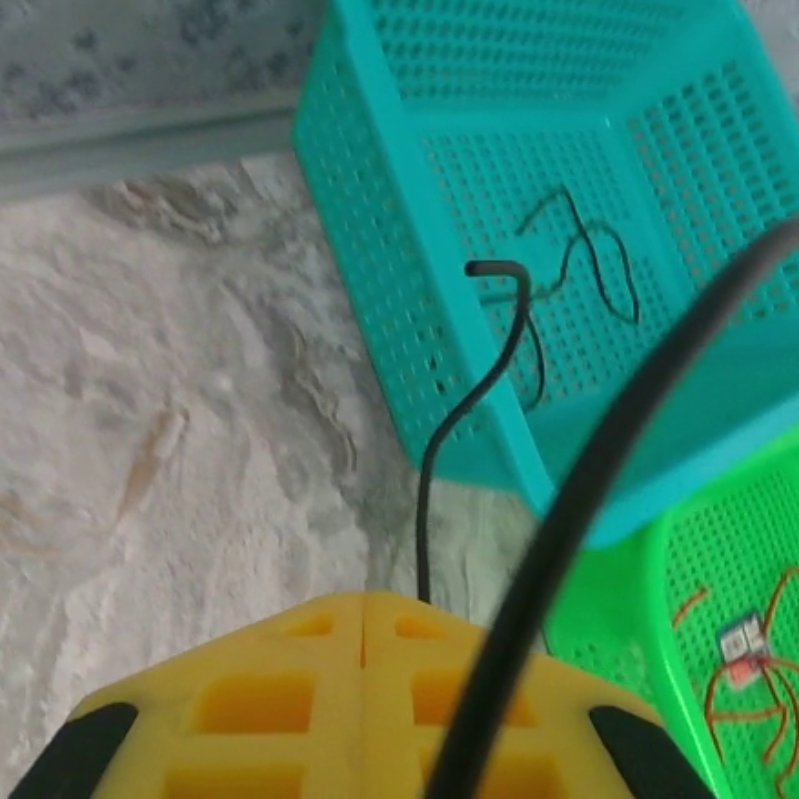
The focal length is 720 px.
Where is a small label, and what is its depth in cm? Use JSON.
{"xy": [745, 648], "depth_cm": 43.0}
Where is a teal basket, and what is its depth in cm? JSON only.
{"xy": [570, 111], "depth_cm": 49.5}
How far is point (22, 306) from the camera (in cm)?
26.9
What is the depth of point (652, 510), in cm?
26.7
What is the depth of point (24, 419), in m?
0.258
